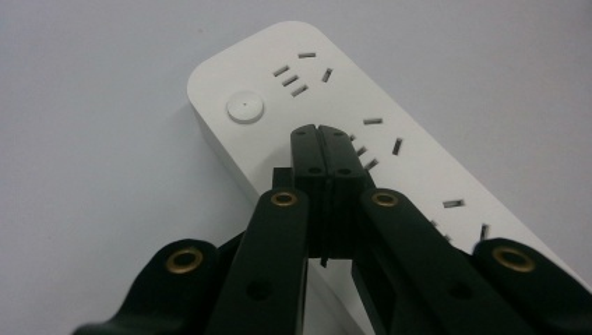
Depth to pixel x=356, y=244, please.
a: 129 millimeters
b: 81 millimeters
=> b: 81 millimeters
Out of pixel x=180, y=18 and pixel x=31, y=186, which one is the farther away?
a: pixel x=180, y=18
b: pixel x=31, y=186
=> a: pixel x=180, y=18
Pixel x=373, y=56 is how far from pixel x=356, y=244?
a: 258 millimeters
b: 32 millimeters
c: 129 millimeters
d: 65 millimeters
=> c: 129 millimeters
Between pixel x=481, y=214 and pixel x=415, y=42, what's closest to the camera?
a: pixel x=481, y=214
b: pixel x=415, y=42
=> a: pixel x=481, y=214
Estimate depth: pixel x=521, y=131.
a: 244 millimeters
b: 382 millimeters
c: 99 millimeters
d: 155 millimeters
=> d: 155 millimeters
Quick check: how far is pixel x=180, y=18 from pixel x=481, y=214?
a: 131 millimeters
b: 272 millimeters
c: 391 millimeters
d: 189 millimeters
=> d: 189 millimeters
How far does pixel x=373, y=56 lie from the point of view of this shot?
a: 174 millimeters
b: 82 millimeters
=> a: 174 millimeters
